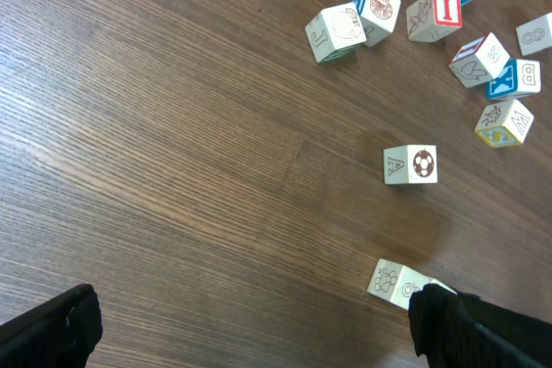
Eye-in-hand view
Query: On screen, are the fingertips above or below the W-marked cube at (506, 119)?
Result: Below.
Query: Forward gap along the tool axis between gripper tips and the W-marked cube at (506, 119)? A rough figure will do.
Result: Around 9 inches.
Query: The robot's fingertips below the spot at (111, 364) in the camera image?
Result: No.
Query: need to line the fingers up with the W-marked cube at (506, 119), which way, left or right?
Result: Right.
